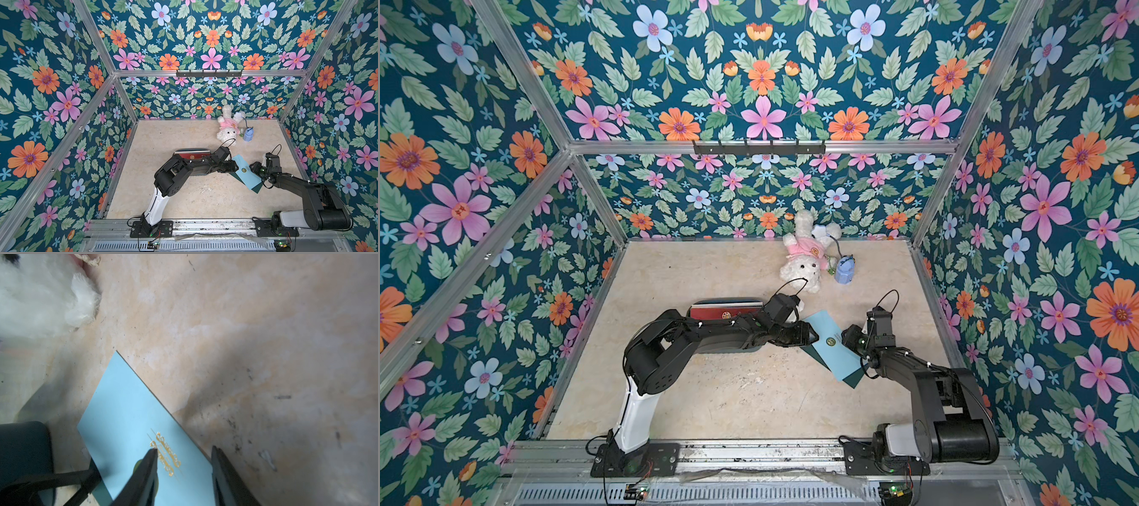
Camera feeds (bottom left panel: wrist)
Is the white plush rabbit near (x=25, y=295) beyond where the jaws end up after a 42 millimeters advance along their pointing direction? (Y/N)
Y
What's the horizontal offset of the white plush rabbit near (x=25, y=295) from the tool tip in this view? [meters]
0.160 meters left
